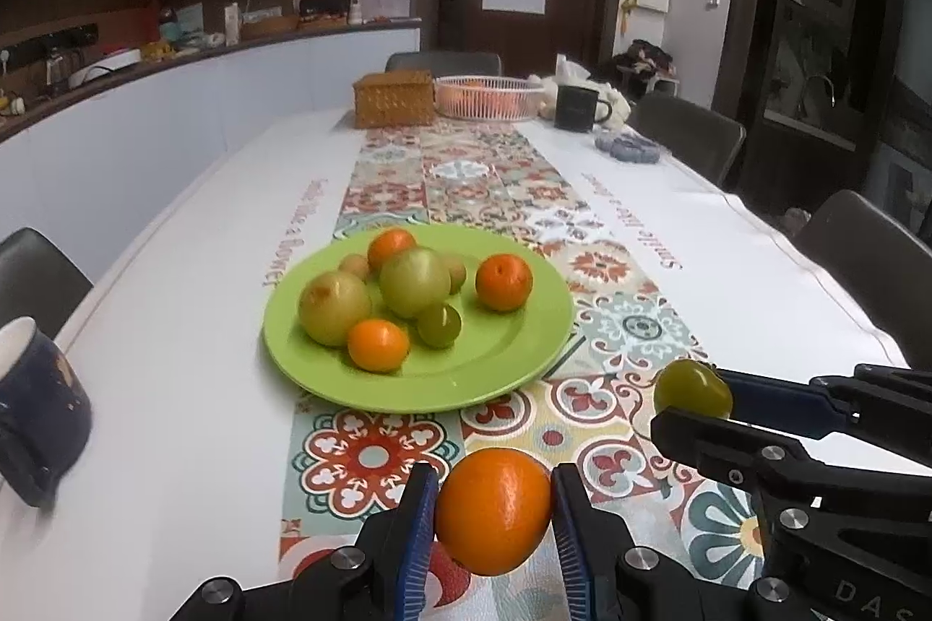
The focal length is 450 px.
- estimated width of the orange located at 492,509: 29 mm
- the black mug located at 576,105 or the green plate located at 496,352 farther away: The black mug
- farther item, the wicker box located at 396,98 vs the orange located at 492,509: The wicker box
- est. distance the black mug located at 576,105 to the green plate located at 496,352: 740 mm
